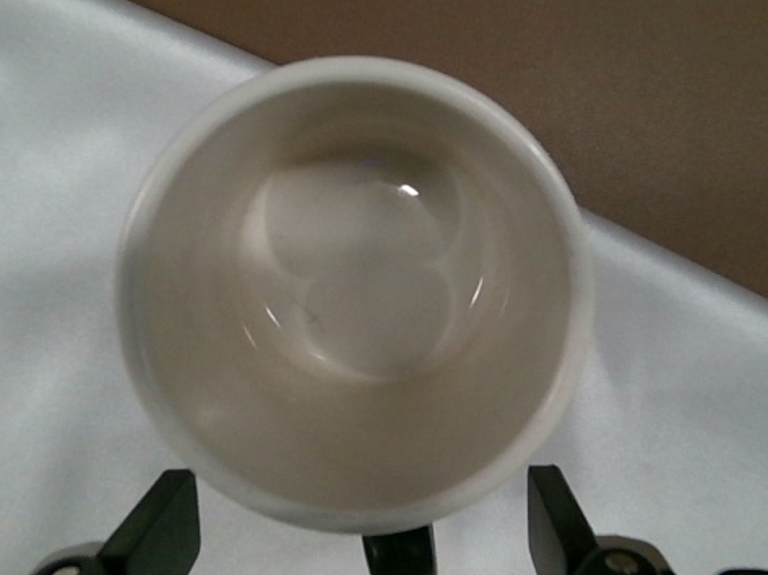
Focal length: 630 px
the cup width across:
107 mm
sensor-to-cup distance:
206 mm
